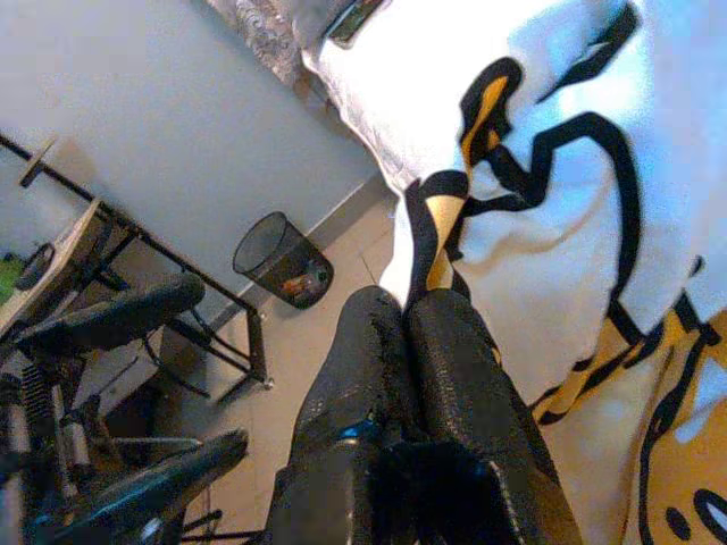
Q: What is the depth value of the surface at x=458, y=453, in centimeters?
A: approximately 5.7 cm
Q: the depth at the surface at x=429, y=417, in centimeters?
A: approximately 6.3 cm
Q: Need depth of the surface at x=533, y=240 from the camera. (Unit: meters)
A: approximately 0.122 m
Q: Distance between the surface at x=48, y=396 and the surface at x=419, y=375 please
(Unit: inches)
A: approximately 7.1 in
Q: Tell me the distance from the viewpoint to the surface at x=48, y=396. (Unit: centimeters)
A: approximately 18.4 cm
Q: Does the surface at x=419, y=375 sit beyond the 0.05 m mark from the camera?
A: yep
